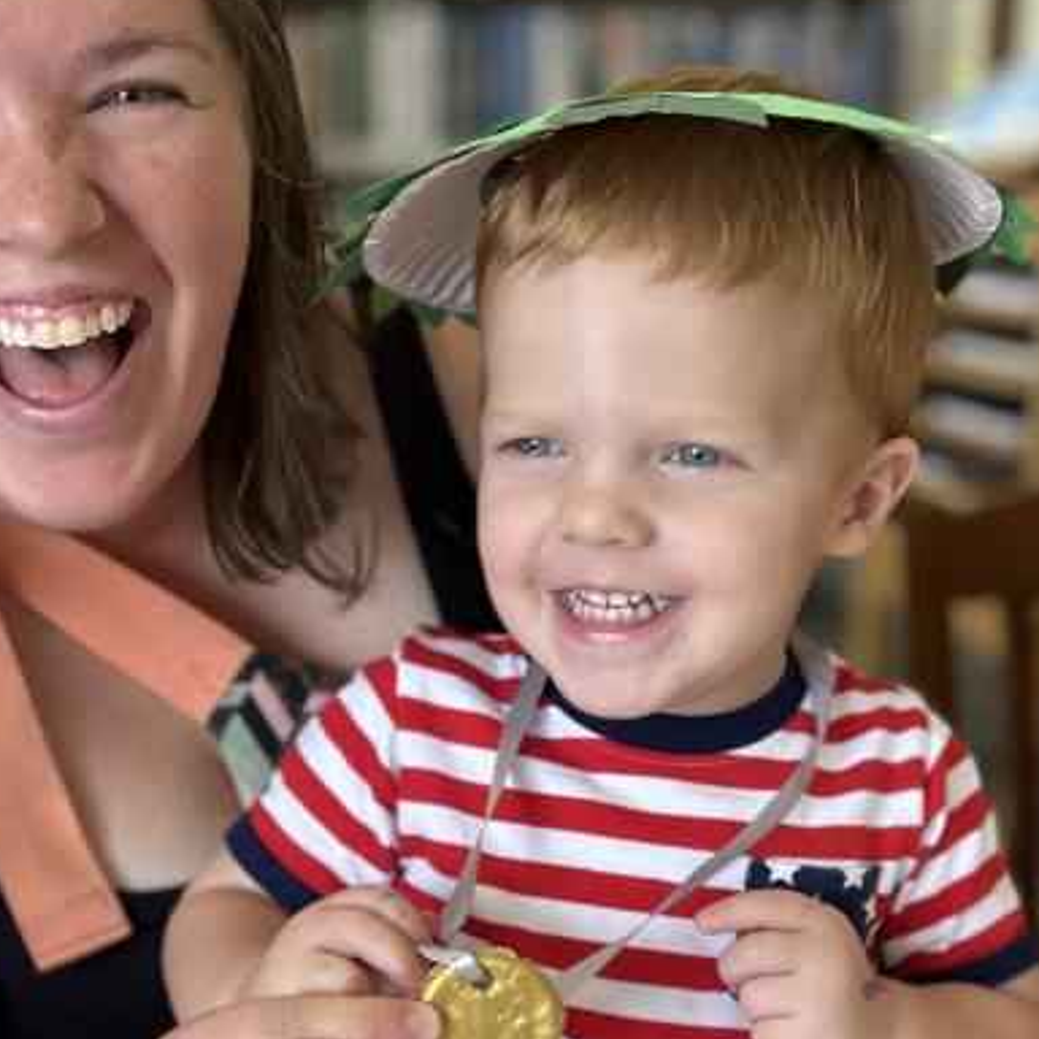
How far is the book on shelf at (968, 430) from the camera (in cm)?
344.5
